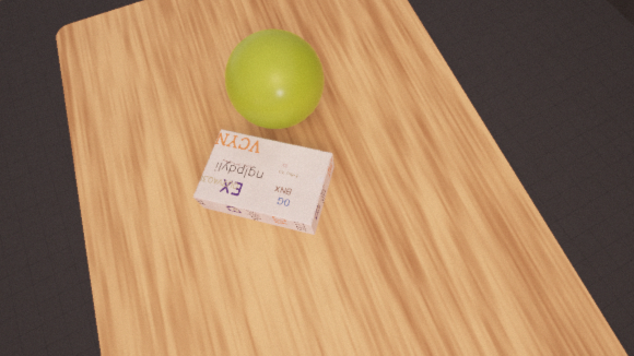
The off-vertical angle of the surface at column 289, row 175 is 90 degrees.
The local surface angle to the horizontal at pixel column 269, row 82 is 37 degrees.
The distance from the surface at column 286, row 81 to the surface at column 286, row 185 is 6.5 cm.
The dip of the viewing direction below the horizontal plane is 67 degrees.
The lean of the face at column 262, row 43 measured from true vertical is 80 degrees.
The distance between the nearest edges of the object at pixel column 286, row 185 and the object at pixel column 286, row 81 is 0.8 cm.
